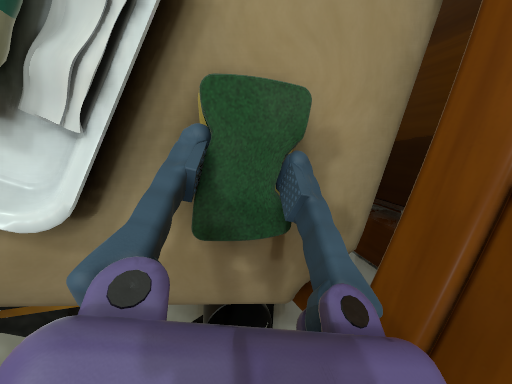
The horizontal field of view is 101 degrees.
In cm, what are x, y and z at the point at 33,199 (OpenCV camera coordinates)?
(-12.3, 0.4, 11.6)

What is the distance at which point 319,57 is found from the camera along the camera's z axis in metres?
0.152

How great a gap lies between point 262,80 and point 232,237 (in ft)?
0.301

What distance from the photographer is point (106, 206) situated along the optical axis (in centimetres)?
13.6

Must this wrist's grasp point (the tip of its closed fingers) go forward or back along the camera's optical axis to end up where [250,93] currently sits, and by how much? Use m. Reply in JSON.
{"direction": "back", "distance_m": 0.020}

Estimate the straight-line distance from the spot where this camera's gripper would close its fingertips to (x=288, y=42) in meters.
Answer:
0.087

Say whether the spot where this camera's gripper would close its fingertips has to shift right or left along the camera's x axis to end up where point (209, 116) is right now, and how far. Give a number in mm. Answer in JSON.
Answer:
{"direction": "left", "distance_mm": 18}

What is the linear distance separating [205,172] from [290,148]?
53 mm

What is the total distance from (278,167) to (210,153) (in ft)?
0.137

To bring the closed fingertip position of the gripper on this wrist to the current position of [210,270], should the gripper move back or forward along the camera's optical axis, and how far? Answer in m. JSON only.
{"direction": "forward", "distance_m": 0.031}

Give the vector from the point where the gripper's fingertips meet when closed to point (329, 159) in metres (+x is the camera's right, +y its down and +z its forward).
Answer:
(0.066, -0.006, 0.038)

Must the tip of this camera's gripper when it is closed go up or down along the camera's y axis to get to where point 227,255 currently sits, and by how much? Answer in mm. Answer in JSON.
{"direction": "down", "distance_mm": 71}

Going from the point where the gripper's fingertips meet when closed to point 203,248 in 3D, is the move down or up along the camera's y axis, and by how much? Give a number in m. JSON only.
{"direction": "down", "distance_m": 0.064}

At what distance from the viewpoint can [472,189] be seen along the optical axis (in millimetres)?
124

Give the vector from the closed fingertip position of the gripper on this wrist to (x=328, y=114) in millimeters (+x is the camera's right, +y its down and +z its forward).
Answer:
(62, -39, 29)

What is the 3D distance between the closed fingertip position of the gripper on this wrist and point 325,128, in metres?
0.074

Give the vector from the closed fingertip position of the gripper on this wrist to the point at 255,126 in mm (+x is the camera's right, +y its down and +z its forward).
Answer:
(6, -16, -16)

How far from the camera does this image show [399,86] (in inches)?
6.96

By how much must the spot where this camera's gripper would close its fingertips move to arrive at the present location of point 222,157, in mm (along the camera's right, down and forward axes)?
(-13, 2, -17)

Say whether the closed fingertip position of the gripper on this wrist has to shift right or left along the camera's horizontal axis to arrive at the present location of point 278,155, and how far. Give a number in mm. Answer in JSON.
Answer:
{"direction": "right", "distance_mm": 20}
